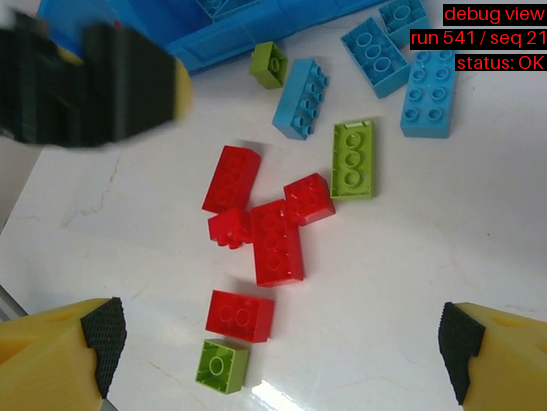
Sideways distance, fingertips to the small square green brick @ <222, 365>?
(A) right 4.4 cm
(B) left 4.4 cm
(B)
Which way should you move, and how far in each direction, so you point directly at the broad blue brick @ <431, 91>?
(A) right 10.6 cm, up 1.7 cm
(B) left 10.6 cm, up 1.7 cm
(A)
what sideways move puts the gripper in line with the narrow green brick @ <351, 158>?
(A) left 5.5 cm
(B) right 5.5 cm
(B)
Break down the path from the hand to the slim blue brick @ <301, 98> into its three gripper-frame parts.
Right 1.6 cm, up 0.3 cm, forward 23.7 cm
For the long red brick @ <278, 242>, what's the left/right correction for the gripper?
Left 0.3 cm
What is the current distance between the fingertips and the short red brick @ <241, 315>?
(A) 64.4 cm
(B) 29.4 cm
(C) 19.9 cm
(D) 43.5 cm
(C)
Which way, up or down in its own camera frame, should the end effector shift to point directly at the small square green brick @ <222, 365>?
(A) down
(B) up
(A)
